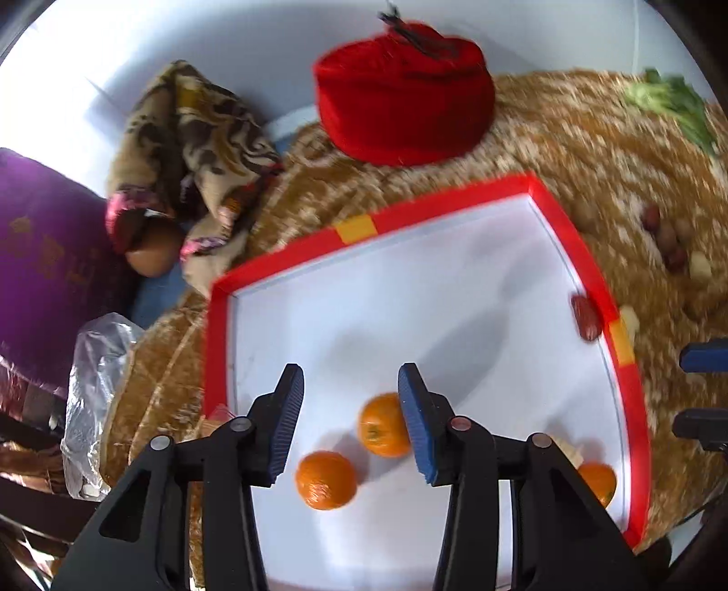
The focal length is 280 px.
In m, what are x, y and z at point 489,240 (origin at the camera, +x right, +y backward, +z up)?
(0.095, -0.172, 0.040)

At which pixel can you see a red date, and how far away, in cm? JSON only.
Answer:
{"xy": [587, 318], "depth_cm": 12.1}

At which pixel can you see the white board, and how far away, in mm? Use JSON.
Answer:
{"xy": [410, 281], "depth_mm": 181}

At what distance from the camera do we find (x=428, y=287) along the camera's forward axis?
0.17m

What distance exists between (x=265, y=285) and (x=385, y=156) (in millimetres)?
148

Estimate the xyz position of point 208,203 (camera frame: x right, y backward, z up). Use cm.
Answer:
(-12.0, -20.4, 8.0)

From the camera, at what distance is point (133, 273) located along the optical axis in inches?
11.66

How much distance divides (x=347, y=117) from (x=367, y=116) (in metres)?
0.02

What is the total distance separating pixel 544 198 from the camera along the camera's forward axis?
15.1cm

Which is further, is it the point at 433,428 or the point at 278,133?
the point at 278,133

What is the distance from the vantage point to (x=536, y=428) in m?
0.12

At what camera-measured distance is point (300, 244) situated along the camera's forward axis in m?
0.20

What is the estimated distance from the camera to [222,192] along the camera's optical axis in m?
0.20

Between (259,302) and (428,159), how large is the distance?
18.4 centimetres

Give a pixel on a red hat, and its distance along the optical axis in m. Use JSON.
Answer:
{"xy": [405, 95], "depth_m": 0.164}

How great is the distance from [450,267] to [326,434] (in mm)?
133

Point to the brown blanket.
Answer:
(569, 137)

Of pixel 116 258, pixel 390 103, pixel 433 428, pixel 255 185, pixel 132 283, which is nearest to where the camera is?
pixel 433 428

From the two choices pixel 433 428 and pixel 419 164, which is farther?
pixel 419 164

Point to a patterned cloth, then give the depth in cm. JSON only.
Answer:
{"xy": [199, 149], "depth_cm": 20.1}

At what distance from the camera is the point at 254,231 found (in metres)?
0.23

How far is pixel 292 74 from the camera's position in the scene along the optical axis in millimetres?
262
